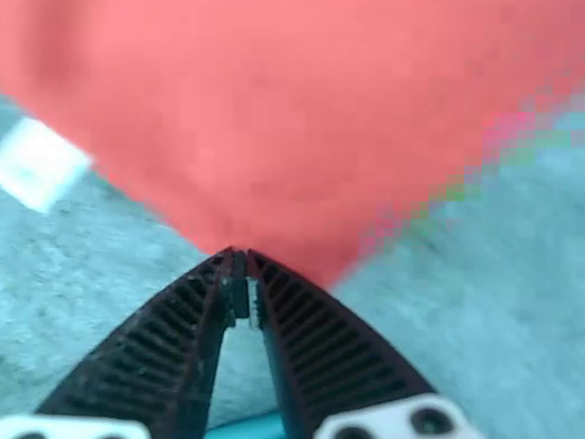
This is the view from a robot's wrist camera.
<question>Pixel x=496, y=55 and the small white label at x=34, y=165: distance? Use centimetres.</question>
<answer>Approximately 13.3 centimetres.</answer>
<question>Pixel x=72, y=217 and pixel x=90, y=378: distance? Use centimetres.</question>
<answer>Approximately 8.2 centimetres.</answer>
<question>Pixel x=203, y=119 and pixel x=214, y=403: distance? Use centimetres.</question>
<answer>Approximately 11.6 centimetres.</answer>
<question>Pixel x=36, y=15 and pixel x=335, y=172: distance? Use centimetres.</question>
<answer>Approximately 9.1 centimetres.</answer>
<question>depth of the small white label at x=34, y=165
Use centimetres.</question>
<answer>Approximately 15.0 centimetres.</answer>
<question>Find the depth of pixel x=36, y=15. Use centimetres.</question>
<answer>Approximately 12.9 centimetres.</answer>
